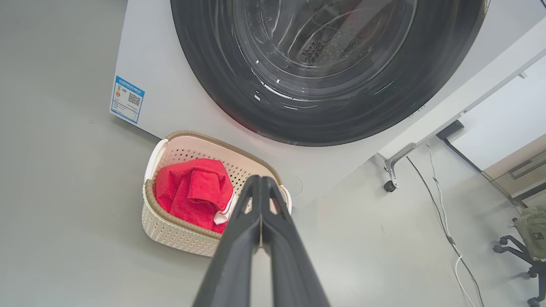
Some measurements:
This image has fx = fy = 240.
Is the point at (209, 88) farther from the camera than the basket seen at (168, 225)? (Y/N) Y
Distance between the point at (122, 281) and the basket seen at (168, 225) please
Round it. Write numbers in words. Fourteen centimetres
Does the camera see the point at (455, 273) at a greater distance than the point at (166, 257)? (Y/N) Y
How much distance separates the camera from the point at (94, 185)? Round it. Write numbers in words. Forty-five centimetres
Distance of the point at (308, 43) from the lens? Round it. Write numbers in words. Forty-four centimetres
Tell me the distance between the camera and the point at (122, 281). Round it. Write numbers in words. Thirty-eight centimetres
